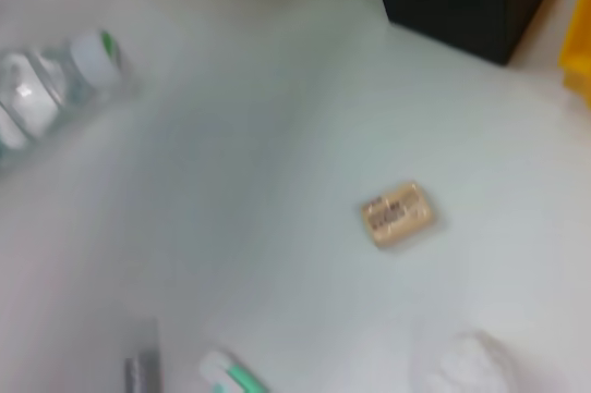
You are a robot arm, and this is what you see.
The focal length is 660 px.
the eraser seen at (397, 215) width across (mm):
24
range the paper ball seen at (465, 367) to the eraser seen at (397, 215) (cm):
7
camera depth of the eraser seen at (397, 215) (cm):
32
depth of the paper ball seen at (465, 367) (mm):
289
